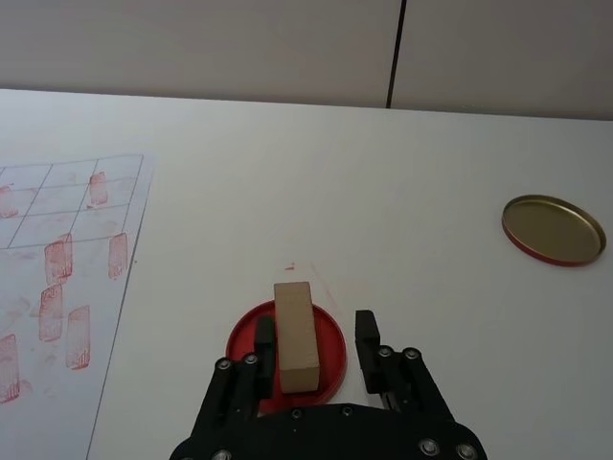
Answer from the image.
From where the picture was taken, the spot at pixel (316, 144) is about 33.5 centimetres away.
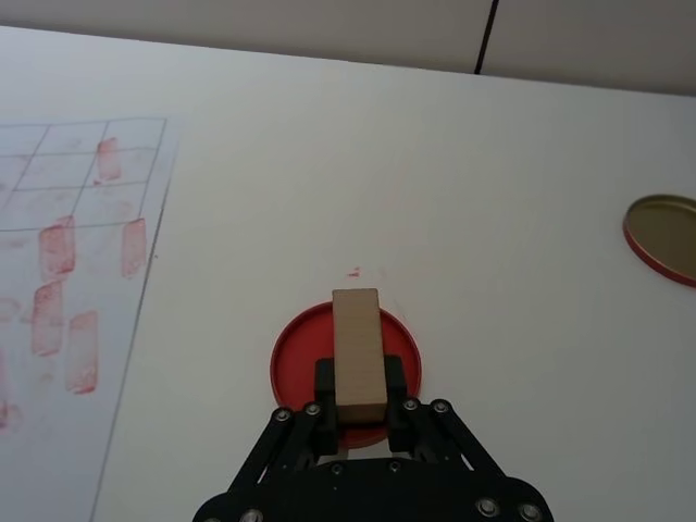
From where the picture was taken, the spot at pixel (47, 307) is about 21.3 centimetres away.
